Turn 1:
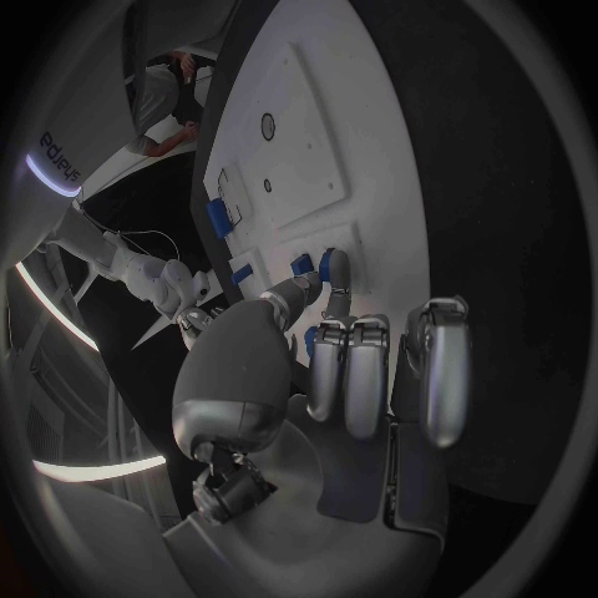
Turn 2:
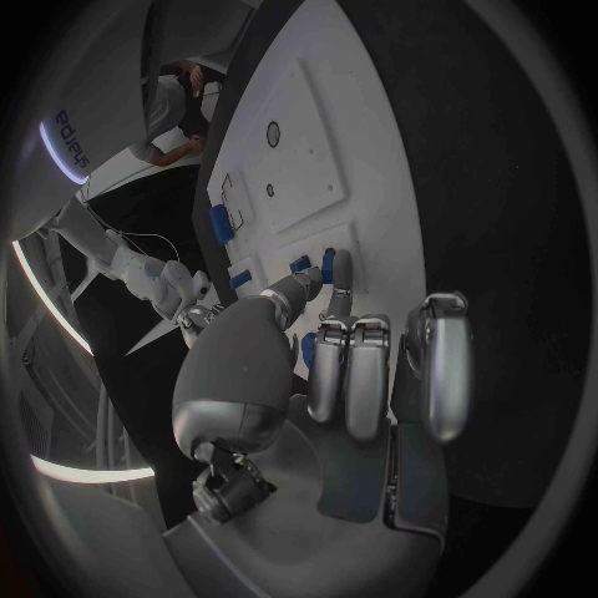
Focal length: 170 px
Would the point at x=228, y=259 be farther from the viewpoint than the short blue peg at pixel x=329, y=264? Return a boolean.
true
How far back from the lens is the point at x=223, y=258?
The camera is separated from the point at x=223, y=258 by 422mm.
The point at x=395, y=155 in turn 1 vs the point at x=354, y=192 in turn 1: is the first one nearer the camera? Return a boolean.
true
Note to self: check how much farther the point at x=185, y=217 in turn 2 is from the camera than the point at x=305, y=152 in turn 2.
The point at x=185, y=217 in turn 2 sits deeper in the scene than the point at x=305, y=152 in turn 2, by 1055mm.
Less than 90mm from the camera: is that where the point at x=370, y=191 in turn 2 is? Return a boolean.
false
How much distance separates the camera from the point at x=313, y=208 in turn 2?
The depth of the point at x=313, y=208 in turn 2 is 144mm.
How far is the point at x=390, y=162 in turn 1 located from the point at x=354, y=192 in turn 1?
The direct distance between the point at x=390, y=162 in turn 1 and the point at x=354, y=192 in turn 1 works out to 33mm.
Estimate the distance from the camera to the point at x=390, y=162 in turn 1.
The z-distance from the camera to the point at x=390, y=162 in turn 1 is 83mm.
